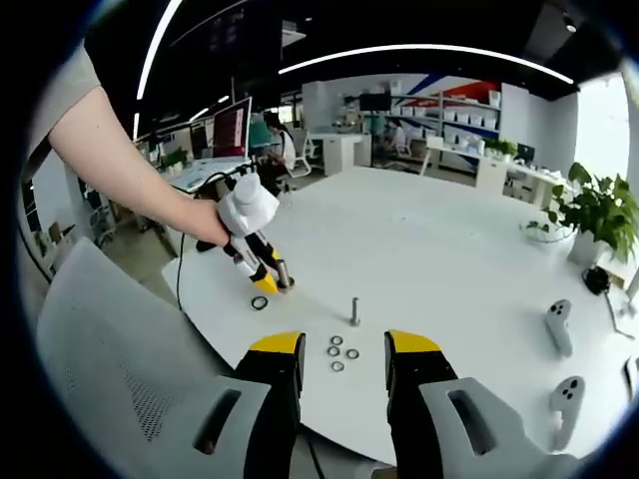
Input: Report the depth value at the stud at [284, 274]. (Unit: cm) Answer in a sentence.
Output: The camera is separated from the stud at [284, 274] by 37.0 cm.
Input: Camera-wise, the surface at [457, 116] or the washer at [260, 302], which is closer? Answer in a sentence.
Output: Of the surface at [457, 116] and the washer at [260, 302], nearest the camera position is the washer at [260, 302].
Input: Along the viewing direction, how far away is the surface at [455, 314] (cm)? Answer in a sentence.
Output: The depth of the surface at [455, 314] is 30.9 cm.
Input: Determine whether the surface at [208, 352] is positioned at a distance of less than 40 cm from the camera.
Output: Yes
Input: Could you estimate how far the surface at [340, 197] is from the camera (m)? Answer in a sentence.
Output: The distance between the lens and the surface at [340, 197] is 0.797 m.
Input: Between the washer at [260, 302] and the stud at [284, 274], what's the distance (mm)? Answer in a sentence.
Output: Measured point to point, the washer at [260, 302] and the stud at [284, 274] are 71 mm apart.
